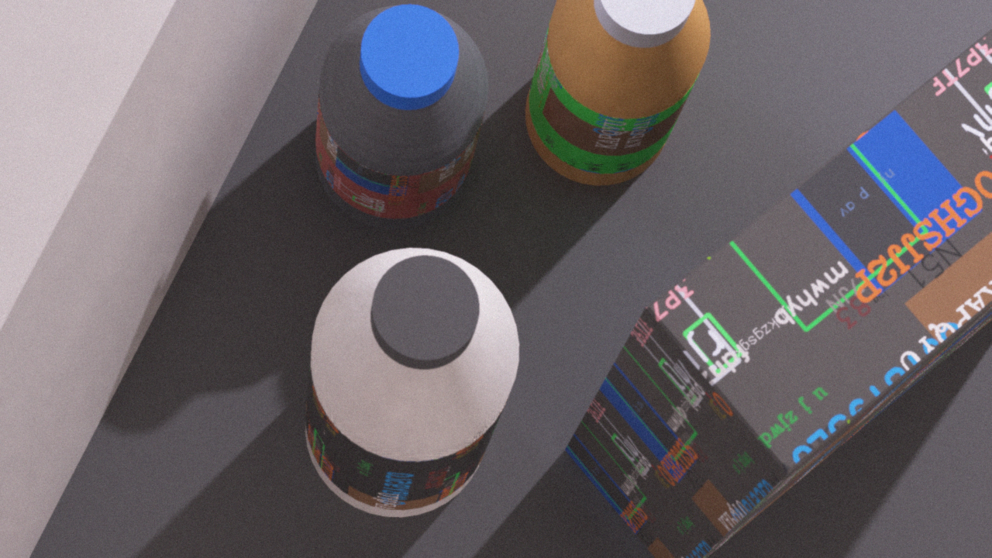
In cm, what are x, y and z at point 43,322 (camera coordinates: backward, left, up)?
(-77.8, 12.2, -1.2)

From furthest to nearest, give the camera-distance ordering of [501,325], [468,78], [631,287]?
[631,287]
[468,78]
[501,325]

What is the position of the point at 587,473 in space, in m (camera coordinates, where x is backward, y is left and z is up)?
(-0.969, -0.031, -0.065)

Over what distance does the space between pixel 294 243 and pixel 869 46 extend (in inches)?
8.45

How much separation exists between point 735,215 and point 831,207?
0.218m

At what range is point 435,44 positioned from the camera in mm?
888

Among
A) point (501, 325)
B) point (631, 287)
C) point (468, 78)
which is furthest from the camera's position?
point (631, 287)

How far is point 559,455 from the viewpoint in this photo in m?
0.976

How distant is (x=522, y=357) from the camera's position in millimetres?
983

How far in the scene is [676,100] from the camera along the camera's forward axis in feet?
3.022

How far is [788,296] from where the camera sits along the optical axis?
0.776 meters

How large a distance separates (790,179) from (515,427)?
131 millimetres

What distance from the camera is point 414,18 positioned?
2.917 ft

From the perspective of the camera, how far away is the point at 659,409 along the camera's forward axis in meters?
0.832

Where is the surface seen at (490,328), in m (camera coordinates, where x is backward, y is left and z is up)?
(-0.839, 0.001, -0.014)

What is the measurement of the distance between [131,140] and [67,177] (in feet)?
0.157

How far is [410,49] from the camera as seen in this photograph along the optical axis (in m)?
0.887

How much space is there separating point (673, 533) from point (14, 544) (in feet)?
0.684

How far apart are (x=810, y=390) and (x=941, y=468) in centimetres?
22.8

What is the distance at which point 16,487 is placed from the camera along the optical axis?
2.826ft

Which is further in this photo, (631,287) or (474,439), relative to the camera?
(631,287)
